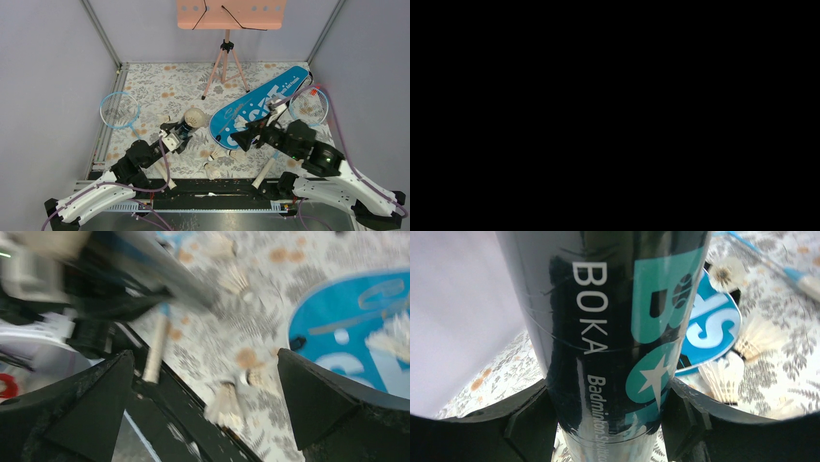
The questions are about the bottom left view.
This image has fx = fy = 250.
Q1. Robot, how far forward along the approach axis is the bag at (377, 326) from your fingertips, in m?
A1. 0.168 meters more.

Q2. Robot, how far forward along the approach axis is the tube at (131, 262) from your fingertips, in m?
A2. 0.110 meters more.

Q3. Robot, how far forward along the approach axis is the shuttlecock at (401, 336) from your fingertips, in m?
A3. 0.121 meters more.

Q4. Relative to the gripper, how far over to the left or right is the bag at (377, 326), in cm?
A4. Best guess: 27.0 centimeters right.

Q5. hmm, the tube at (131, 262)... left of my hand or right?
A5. That's left.

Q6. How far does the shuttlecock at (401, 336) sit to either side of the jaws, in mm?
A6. From here, 261 millimeters right.

